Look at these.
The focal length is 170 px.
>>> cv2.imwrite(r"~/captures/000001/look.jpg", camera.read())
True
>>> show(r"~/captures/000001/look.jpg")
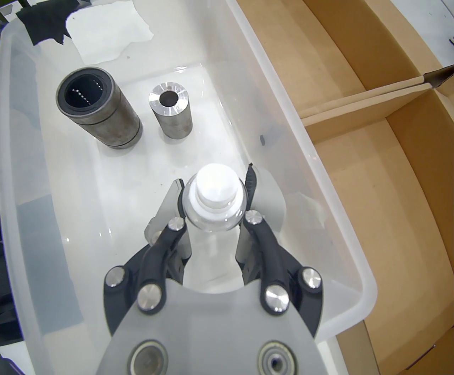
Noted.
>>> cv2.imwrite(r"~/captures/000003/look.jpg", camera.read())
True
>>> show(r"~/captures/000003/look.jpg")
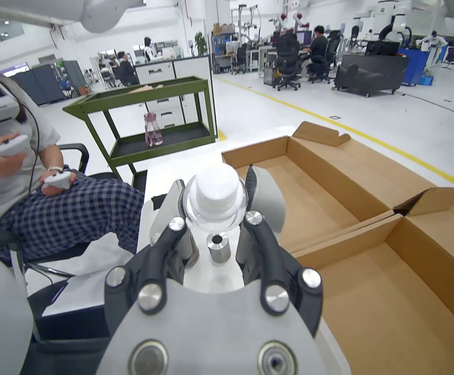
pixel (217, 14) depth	187.0 inches.
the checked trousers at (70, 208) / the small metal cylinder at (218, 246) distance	18.3 inches.
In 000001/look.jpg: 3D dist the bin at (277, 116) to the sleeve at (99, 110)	5.6 inches.
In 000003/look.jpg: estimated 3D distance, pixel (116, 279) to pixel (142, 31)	268.7 inches.
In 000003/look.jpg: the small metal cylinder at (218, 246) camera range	11.1 inches.
